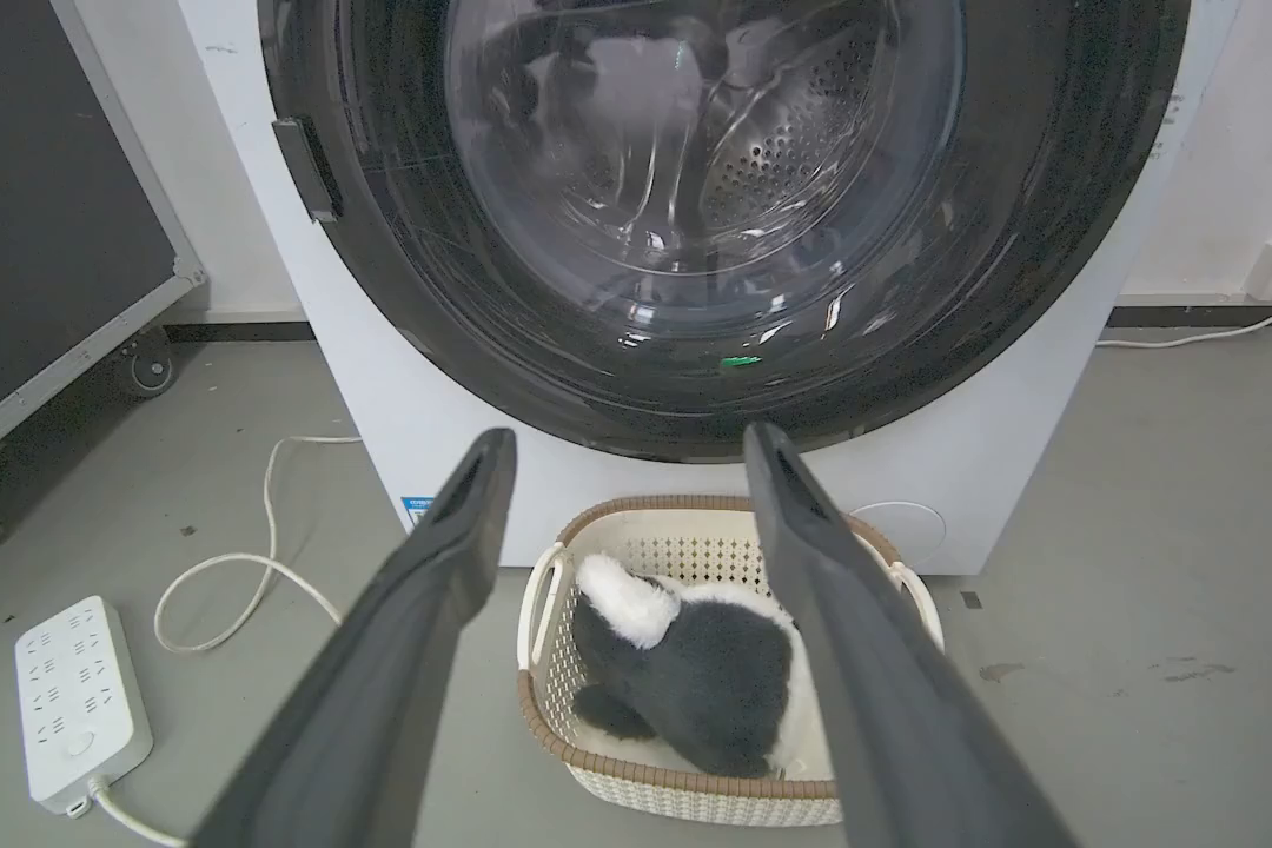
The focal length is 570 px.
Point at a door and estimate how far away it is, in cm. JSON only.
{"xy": [720, 296], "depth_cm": 43.3}
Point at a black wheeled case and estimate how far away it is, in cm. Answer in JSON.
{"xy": [15, 234], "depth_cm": 75.0}
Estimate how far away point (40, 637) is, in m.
0.612
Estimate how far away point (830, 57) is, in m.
0.343
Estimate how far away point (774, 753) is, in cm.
42.3
